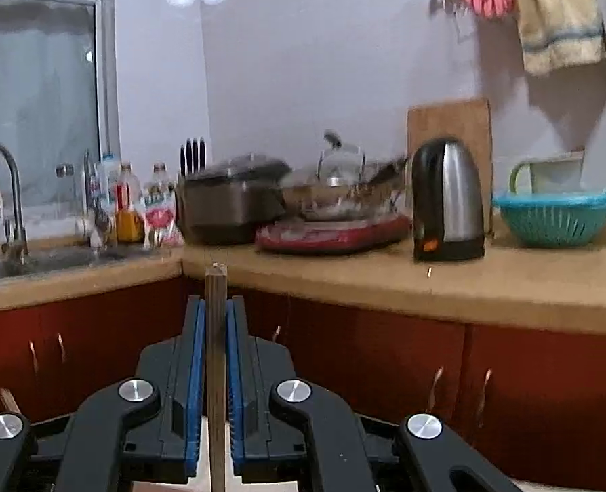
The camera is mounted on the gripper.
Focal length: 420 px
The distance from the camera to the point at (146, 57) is 150.3 cm.
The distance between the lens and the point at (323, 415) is 7.5 cm.
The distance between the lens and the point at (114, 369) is 90.0 cm.
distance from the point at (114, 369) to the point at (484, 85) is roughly 119.4 cm
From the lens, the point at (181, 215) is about 127.9 cm away.
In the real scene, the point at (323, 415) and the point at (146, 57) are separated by 175.6 cm, point to point.
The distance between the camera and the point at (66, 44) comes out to 142.0 cm.
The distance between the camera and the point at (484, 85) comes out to 100.4 cm.
